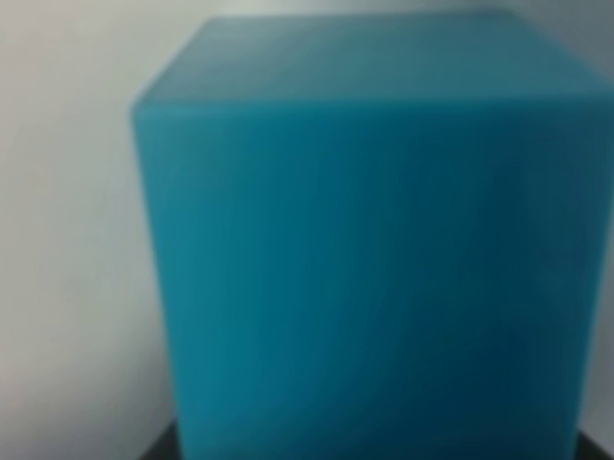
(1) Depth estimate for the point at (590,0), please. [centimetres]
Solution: Approximately 10.9 cm.
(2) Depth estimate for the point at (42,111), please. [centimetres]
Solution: Approximately 11.8 cm.
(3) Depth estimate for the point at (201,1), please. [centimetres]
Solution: Approximately 11.1 cm.
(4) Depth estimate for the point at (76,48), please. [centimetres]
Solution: Approximately 11.4 cm.
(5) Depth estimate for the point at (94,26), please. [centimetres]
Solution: Approximately 11.3 cm.
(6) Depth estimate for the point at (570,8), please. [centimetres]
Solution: Approximately 11.0 cm.
